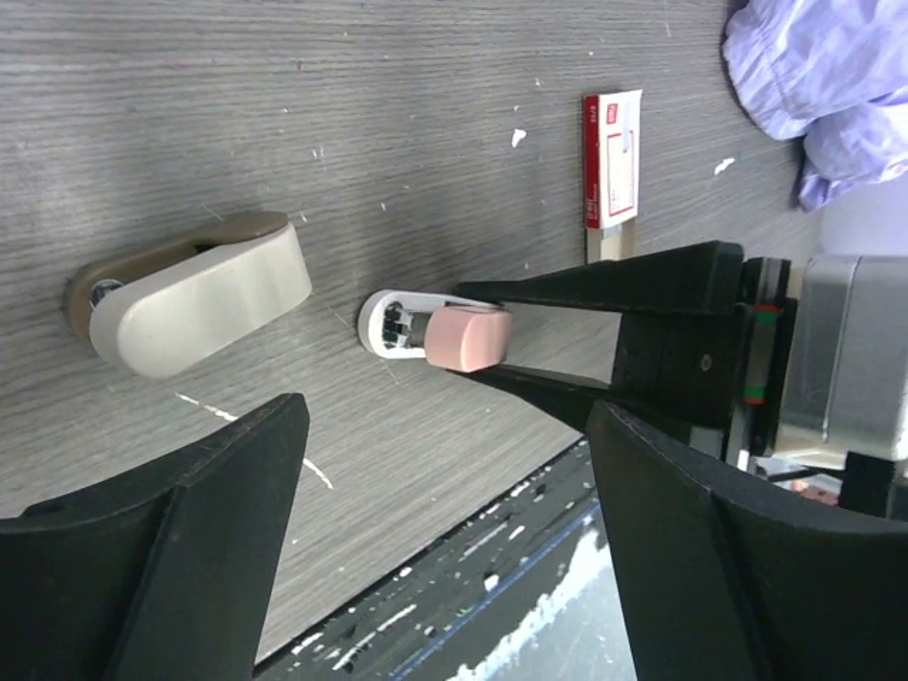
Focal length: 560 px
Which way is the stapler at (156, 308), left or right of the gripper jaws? left
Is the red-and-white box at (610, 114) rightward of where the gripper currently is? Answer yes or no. yes
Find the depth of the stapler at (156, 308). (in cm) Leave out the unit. 13.3
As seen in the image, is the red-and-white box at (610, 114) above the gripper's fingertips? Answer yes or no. yes
